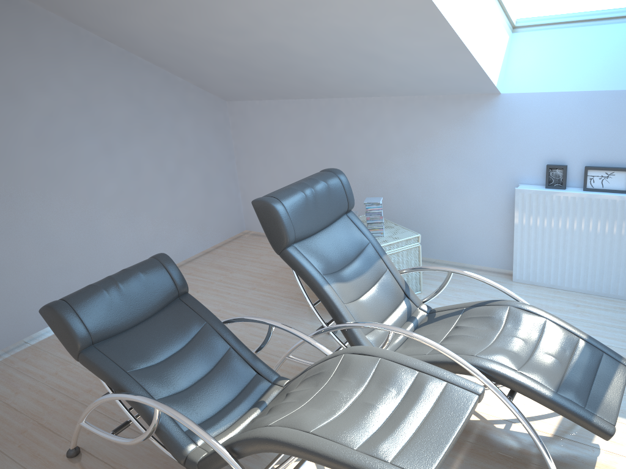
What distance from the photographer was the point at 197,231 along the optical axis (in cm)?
566

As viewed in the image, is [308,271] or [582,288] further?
[582,288]

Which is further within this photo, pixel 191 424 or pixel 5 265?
pixel 5 265

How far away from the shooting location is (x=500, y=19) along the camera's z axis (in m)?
3.93

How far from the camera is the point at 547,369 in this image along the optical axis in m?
2.56

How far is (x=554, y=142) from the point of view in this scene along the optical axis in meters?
4.03

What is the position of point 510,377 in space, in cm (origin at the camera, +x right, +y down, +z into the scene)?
(89, 64, 244)

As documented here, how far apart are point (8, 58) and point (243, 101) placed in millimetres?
2260

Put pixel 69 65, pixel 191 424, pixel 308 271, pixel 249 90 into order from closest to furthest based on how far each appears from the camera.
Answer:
pixel 191 424, pixel 308 271, pixel 69 65, pixel 249 90

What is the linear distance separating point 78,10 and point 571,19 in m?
3.61

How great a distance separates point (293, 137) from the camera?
5421mm

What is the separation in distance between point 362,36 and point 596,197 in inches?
79.4

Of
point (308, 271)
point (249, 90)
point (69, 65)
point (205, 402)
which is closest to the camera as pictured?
point (205, 402)

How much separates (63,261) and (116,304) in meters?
1.97

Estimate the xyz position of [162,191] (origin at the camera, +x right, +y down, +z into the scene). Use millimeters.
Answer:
(-1452, -415, 5224)

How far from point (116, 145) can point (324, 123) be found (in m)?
1.90

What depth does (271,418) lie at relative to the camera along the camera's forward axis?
2145 mm

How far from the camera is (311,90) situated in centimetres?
488

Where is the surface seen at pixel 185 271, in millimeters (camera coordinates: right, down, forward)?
(-1264, 367, 5376)

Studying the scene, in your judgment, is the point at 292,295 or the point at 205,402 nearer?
the point at 205,402

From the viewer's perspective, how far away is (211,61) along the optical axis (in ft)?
15.2

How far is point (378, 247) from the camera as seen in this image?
3.39 m

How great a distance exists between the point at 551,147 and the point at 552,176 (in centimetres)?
21
